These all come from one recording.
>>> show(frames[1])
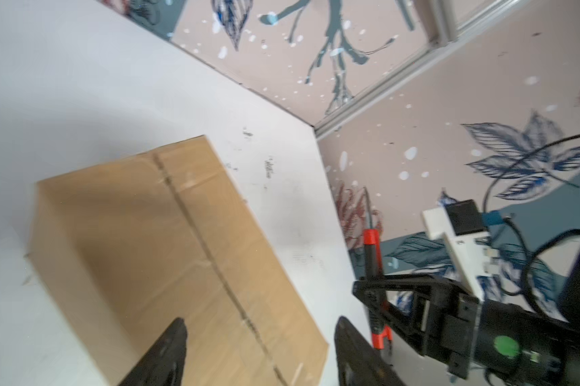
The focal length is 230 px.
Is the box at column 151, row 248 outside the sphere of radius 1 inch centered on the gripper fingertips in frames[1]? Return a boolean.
true
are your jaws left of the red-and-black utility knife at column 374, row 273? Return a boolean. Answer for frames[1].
true
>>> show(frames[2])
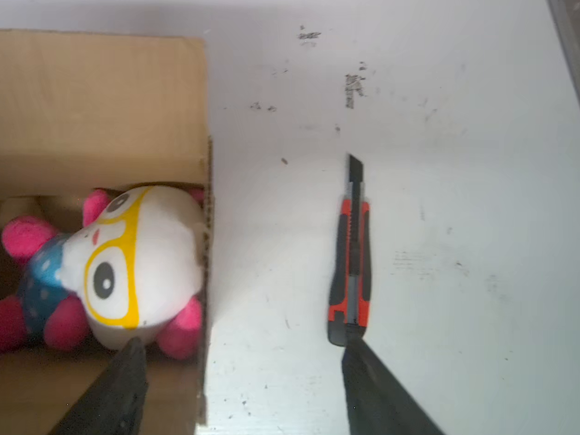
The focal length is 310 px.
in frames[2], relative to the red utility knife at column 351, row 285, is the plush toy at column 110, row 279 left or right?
left
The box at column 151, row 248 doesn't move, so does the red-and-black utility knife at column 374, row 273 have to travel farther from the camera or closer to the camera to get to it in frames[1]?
closer
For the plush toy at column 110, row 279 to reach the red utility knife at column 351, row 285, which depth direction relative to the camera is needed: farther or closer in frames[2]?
farther
